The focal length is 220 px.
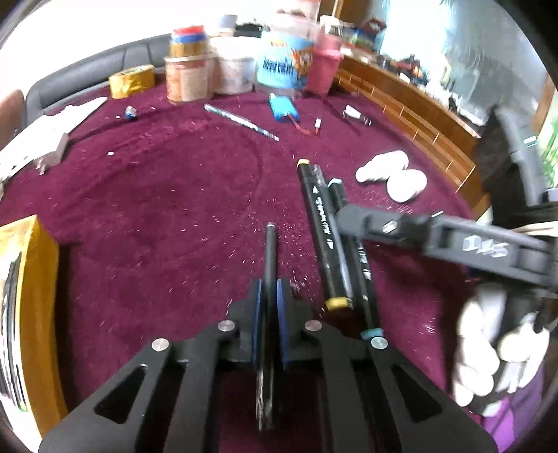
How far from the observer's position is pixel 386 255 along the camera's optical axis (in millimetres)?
168

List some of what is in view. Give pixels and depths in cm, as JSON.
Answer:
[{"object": "thin black pen", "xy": [269, 258], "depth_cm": 14.4}]

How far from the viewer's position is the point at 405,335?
0.13 metres

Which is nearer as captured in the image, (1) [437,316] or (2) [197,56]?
(1) [437,316]

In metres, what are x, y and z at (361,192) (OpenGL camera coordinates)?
(0.099, 0.039, -0.212)

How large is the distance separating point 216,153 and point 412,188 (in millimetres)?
214

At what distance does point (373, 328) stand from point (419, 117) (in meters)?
0.94

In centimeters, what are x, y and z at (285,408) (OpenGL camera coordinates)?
(1.0, -10.4, -9.2)

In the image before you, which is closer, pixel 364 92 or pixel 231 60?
pixel 231 60

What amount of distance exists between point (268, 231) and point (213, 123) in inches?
7.17

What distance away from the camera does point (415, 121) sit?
0.66 metres

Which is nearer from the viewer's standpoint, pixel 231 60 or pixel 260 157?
pixel 260 157

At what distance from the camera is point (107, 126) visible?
232 millimetres

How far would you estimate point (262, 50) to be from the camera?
0.27m

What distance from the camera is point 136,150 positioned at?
0.664 ft

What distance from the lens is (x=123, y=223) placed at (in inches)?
5.77

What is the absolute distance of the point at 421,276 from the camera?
160 mm

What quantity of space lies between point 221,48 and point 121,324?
1.255ft
